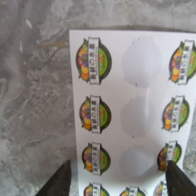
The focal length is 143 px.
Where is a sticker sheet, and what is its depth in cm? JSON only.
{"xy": [137, 99], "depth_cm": 8.4}
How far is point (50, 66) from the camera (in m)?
0.076
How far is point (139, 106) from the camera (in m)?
0.085
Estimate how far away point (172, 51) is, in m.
0.077
